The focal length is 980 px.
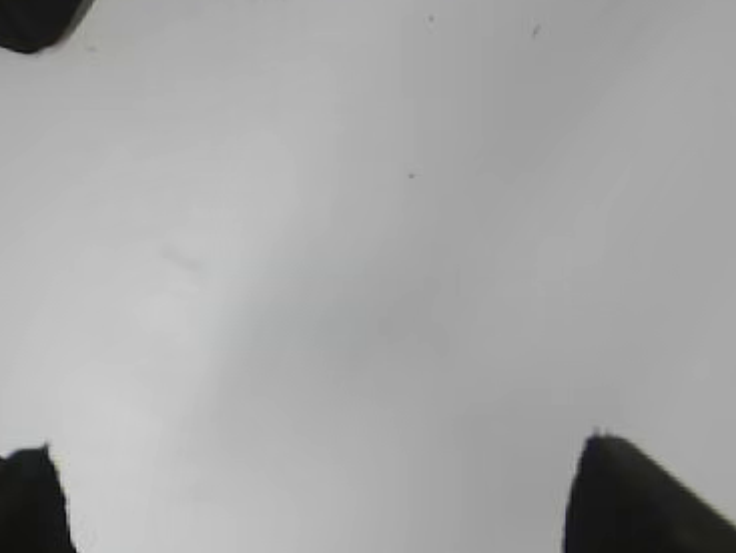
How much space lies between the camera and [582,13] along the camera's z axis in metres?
0.358

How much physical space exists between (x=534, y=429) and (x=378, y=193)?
10.6 centimetres

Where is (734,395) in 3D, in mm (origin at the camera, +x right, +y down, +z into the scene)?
(136, 44, 370)

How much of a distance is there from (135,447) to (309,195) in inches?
4.58

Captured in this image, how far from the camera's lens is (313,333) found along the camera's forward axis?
0.367 metres

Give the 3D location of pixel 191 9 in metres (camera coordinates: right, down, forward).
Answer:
(-0.063, -0.096, 0.356)

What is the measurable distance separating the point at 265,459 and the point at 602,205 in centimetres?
15.7

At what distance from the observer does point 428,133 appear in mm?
361

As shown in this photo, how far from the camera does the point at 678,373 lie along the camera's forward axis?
0.369 meters

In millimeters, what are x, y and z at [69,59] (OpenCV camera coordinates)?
(-108, -79, 357)

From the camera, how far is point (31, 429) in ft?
1.204

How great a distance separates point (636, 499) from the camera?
0.101 m

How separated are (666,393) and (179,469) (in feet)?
0.607

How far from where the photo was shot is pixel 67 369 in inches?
14.41

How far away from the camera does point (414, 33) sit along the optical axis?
14.10 inches

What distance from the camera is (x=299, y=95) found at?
36.0 cm

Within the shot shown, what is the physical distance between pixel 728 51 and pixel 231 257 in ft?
0.632

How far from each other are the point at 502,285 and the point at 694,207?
0.074 metres
